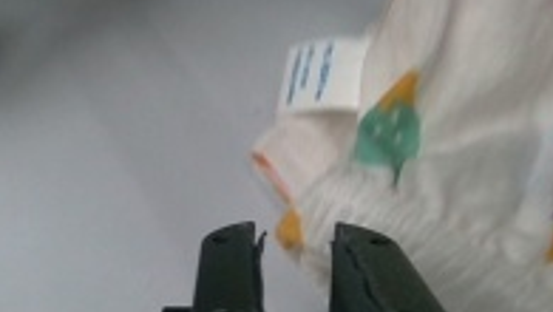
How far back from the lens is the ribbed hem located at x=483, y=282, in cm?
9.6 cm
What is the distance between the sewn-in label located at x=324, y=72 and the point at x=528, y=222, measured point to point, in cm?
6.9 cm
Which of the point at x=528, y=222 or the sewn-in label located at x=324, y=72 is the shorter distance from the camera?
The point at x=528, y=222
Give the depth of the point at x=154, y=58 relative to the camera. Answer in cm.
22.7 cm
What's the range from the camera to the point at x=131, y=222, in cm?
19.5 cm
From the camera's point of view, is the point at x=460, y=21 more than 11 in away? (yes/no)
No
